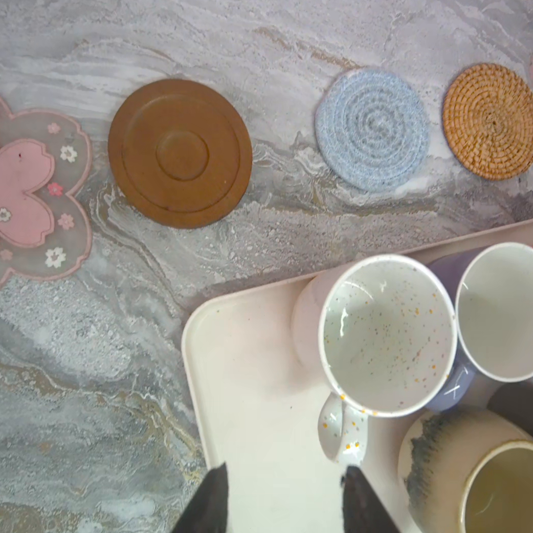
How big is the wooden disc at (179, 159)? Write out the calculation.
Real size: about 11.0 cm
Edge pixels: (179, 79), (179, 227)
Size in the image = 227 - 79 = 148 px
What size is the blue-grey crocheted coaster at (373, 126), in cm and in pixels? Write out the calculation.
Real size: about 10.3 cm
Edge pixels: (324, 97), (421, 161)
Size in the image = sqrt((421 - 324)^2 + (161 - 97)^2) = 116 px
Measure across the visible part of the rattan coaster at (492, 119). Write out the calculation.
Real size: about 10.7 cm
Edge pixels: (473, 66), (510, 177)
Size in the image = sqrt((510 - 473)^2 + (177 - 66)^2) = 117 px
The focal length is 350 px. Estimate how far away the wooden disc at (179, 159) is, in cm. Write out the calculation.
Distance from the camera = focal length * real size / size in the image = 350 * 11.0 / 148 = 26.0 cm
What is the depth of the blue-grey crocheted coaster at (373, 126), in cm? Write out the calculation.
Distance from the camera = focal length * real size / size in the image = 350 * 10.3 / 116 = 31.1 cm
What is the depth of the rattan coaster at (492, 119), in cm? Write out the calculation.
Distance from the camera = focal length * real size / size in the image = 350 * 10.7 / 117 = 32.0 cm
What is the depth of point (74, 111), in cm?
26.7
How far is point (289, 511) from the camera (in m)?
0.281
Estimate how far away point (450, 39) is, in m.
0.336
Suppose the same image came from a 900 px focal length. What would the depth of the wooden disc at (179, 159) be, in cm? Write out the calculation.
Distance from the camera = focal length * real size / size in the image = 900 * 11.0 / 148 = 66.9 cm
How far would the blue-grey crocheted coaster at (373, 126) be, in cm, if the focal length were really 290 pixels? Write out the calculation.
Distance from the camera = focal length * real size / size in the image = 290 * 10.3 / 116 = 25.8 cm
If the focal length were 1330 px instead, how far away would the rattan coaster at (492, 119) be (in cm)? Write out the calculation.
Distance from the camera = focal length * real size / size in the image = 1330 * 10.7 / 117 = 121.6 cm
